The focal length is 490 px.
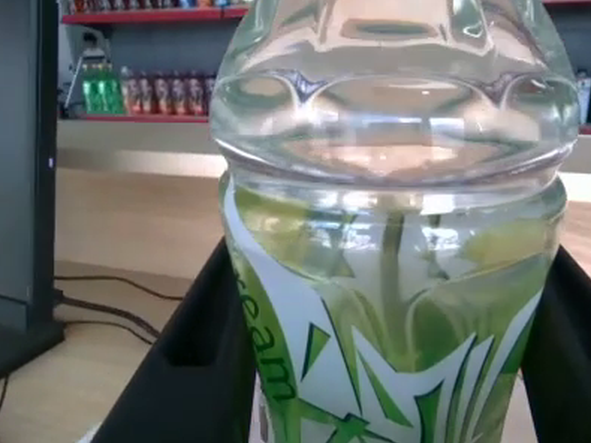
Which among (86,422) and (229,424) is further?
(86,422)

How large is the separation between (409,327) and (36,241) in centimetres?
27.0

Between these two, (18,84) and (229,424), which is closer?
(229,424)

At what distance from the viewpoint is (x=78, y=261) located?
626 millimetres

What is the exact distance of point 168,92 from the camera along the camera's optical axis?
188.9cm

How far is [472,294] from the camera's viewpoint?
2.91 inches

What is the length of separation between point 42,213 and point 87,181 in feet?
0.993

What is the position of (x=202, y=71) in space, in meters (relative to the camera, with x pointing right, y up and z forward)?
(-0.370, 0.613, 2.095)

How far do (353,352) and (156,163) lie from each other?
0.352 m

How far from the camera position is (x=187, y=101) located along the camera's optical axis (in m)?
1.884

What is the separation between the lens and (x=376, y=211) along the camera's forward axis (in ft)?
0.234

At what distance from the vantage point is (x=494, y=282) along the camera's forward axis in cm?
7.5

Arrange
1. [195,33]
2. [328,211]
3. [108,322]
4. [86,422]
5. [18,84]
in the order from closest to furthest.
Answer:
[328,211], [18,84], [86,422], [108,322], [195,33]

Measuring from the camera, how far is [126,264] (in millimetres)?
594

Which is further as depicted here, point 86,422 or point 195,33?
point 195,33

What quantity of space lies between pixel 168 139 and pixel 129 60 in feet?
6.302

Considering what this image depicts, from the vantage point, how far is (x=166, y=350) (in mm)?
86

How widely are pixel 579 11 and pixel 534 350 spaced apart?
1.870m

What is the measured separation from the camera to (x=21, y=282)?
0.297m

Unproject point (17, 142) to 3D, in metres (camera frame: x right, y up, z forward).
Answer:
(-0.149, 0.042, 0.287)

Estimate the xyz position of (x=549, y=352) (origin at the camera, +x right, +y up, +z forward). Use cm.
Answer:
(4.6, -2.4, 8.3)

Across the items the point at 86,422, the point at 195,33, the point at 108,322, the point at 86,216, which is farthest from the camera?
the point at 195,33
